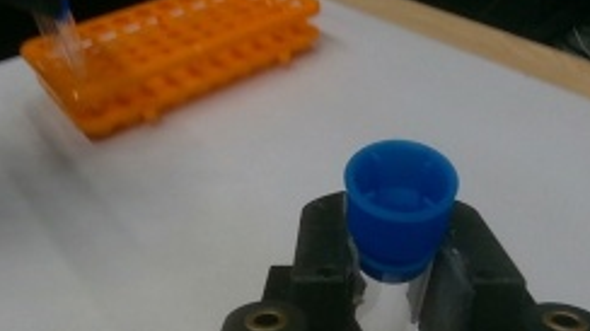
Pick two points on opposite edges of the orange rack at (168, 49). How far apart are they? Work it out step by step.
Actual size ≈ 24.0 cm
Edge pixels: (50, 93), (319, 4)
Size in the image = √((319 − 50)² + (93 − 4)²) = 283 px
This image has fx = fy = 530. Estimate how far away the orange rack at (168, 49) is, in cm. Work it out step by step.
Depth = focal length × actual size / size in the image = 530 × 24.0 / 283 = 44.9 cm
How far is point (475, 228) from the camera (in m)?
0.09
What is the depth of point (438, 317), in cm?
8.4
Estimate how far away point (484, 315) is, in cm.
7.4
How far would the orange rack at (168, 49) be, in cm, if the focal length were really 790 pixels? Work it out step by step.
Depth = focal length × actual size / size in the image = 790 × 24.0 / 283 = 67.0 cm
